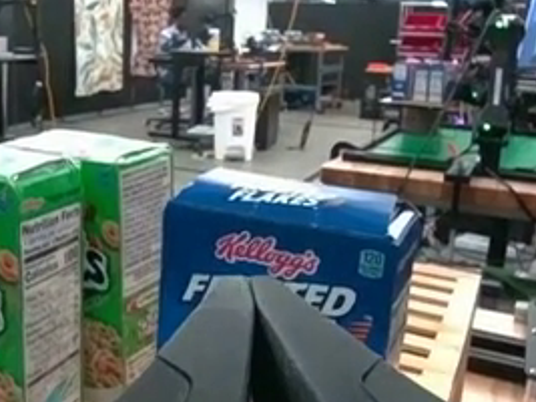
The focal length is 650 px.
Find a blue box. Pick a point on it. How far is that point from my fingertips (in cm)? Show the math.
Where the fingertips would meet: at (255, 307), depth ~ 11.0 cm
Blue box: at (326, 238), depth ~ 19.0 cm
Forward = object depth - fingertip depth = 19.0 - 11.0 = 8.0 cm
Right of the fingertips ~ 2.8 cm
Down from the fingertips ~ -0.6 cm
Total distance = sqrt(forward**2 + right**2 + down**2) = sqrt(8.0**2 + 2.8**2 + (-0.6)**2) = 8.5 cm
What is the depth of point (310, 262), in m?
0.193
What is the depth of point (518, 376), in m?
0.676
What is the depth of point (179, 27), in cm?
564.5
